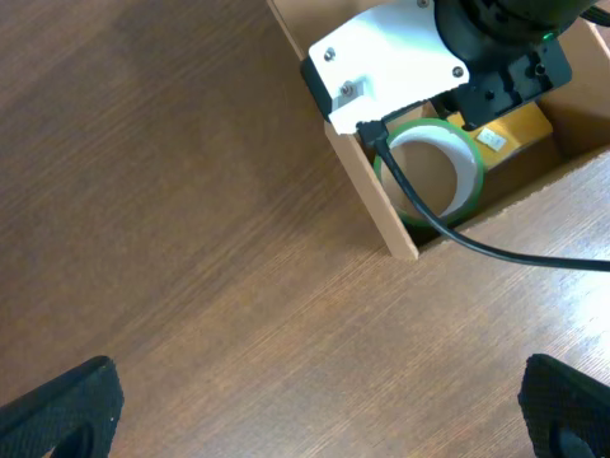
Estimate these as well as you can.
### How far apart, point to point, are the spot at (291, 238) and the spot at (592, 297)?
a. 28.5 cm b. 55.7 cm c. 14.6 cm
a. 28.5 cm

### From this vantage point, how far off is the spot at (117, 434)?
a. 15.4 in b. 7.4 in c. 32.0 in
a. 15.4 in

